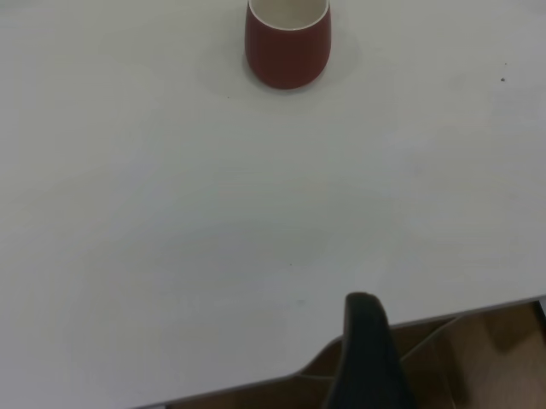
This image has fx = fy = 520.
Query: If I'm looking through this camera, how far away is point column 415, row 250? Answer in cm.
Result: 49.3
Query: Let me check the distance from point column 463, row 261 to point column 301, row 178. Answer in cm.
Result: 17.3
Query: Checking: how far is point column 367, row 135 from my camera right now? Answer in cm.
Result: 55.1
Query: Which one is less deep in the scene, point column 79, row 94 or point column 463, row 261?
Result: point column 463, row 261
